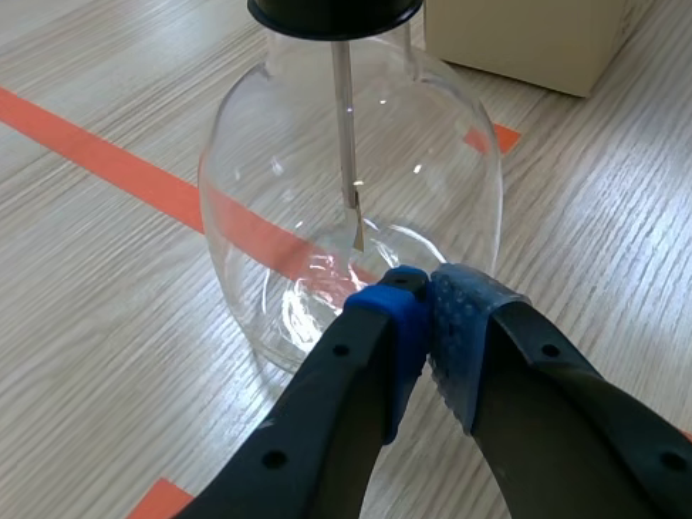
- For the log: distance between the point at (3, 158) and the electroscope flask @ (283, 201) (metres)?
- ~0.222m
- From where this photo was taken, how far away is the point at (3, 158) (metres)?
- ~0.298m
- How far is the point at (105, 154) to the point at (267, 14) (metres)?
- ~0.198m
